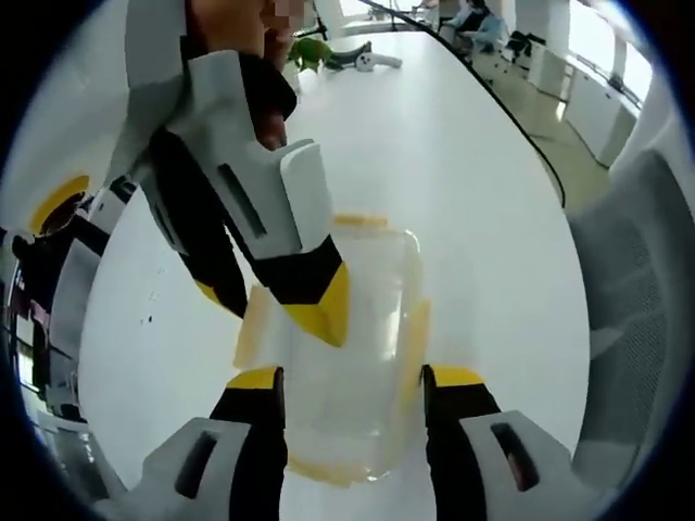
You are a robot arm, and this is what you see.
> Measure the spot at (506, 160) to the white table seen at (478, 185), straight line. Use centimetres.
8.6 centimetres
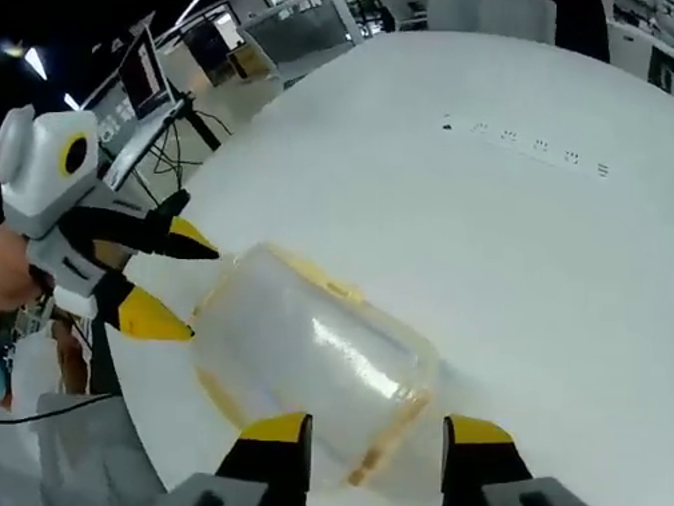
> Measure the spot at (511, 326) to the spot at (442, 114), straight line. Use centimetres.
32.0 centimetres
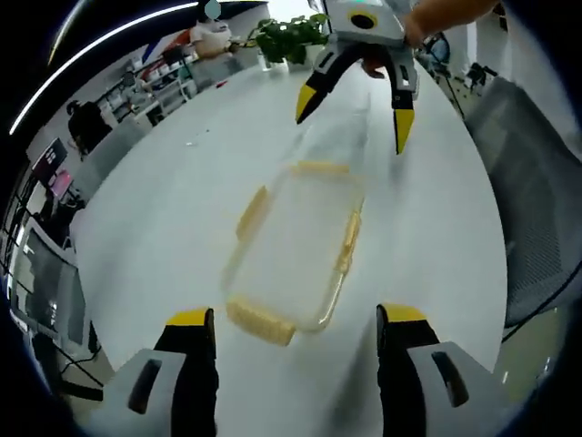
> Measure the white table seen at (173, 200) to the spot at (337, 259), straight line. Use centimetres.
27.6 centimetres
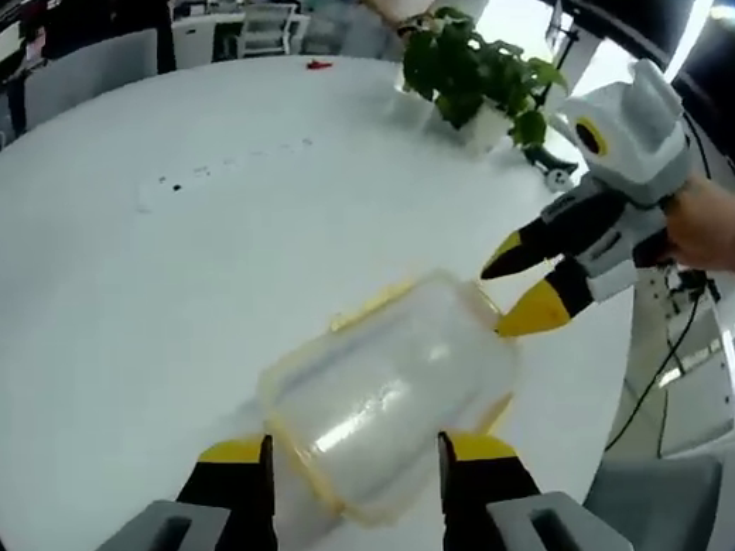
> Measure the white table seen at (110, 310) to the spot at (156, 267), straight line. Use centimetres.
6.2 centimetres
